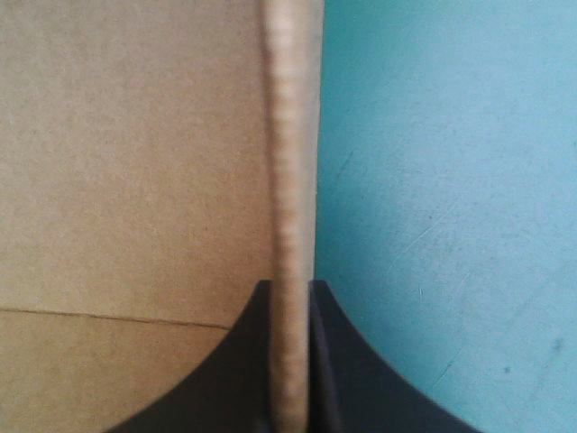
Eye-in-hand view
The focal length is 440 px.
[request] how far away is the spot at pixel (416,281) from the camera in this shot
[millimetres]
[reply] The depth is 337mm.
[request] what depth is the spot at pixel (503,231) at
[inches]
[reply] Looks like 13.0in.
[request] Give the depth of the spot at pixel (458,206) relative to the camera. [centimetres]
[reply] It's roughly 34.1cm from the lens.
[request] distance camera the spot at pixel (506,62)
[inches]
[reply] About 13.9in from the camera.
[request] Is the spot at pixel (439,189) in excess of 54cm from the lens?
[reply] No.
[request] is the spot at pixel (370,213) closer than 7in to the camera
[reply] No.
